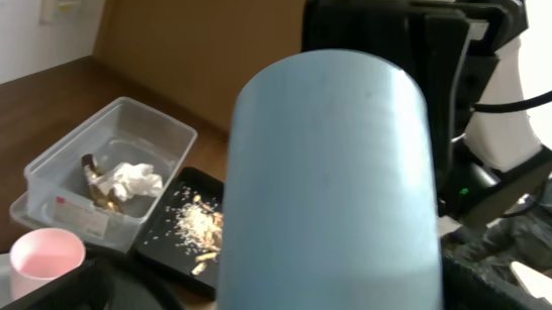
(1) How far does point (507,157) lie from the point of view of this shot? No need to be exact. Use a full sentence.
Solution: Point (507,157) sits 36 cm from the camera.
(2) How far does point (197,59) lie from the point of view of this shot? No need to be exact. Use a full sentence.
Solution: Point (197,59) sits 96 cm from the camera.
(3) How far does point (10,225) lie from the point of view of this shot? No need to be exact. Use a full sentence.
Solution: Point (10,225) sits 50 cm from the camera.
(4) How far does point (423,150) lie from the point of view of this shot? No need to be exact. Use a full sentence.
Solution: Point (423,150) sits 10 cm from the camera.
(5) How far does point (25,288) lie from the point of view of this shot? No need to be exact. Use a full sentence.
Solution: Point (25,288) sits 38 cm from the camera.
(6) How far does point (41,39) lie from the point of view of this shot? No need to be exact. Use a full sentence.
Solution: Point (41,39) sits 77 cm from the camera.
